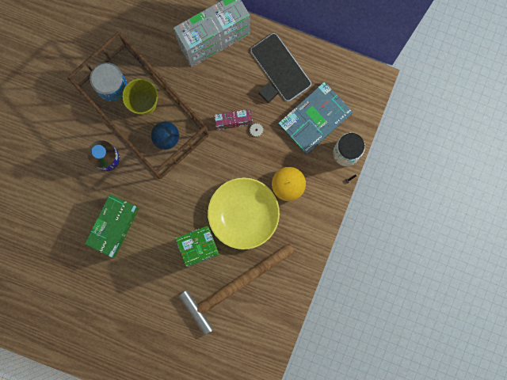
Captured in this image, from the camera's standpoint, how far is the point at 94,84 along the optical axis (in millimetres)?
2589

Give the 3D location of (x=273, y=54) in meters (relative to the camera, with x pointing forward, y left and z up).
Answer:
(2.697, -0.048, 0.323)

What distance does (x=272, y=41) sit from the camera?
270.0cm

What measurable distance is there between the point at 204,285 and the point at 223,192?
0.22 meters

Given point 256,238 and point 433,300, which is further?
point 433,300

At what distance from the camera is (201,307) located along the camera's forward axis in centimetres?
263.2

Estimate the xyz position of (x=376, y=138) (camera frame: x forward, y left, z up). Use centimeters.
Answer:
(337.8, -36.7, 15.2)

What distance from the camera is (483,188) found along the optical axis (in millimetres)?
3366

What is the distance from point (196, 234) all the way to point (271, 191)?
22.6 cm

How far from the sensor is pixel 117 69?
259.3 cm

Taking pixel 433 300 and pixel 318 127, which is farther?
pixel 433 300

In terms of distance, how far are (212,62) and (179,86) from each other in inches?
3.84

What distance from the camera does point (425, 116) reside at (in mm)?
3383

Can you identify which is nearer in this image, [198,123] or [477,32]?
[198,123]

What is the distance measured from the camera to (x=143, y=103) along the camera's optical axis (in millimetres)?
2693

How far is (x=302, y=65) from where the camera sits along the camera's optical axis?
270.4cm

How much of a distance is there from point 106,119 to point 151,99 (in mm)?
174
